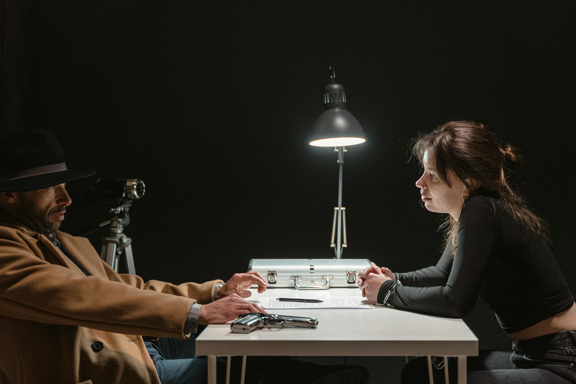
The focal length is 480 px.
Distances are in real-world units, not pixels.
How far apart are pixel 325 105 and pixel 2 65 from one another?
1.74 m

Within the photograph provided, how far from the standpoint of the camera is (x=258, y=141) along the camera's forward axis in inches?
110

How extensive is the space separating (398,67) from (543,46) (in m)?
0.82

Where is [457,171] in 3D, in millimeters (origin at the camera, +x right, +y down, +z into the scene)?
(563, -70, 1574)

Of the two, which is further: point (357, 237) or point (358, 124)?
point (357, 237)

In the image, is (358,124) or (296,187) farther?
(296,187)

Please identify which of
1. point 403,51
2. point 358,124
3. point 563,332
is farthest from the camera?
point 403,51

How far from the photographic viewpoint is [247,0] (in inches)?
108

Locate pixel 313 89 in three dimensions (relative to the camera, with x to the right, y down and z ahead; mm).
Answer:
(147, -595, 2757)

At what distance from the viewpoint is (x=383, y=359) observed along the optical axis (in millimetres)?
2770

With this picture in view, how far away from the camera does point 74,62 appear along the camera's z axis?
2.79m

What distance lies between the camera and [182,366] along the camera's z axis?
5.10 feet

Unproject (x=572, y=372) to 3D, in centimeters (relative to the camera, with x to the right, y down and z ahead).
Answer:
(83, 53, 138)

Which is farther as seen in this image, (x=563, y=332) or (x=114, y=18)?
(x=114, y=18)

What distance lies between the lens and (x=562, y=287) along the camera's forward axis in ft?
4.90

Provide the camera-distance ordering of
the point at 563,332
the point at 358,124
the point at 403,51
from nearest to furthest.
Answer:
the point at 563,332 → the point at 358,124 → the point at 403,51

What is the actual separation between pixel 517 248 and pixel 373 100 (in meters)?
1.48

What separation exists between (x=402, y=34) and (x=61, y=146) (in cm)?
210

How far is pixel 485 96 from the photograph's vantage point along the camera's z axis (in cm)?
270

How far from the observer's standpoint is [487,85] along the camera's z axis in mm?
2696

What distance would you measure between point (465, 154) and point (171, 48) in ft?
6.22

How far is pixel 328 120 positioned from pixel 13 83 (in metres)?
1.71

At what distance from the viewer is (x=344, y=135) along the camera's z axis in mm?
2140
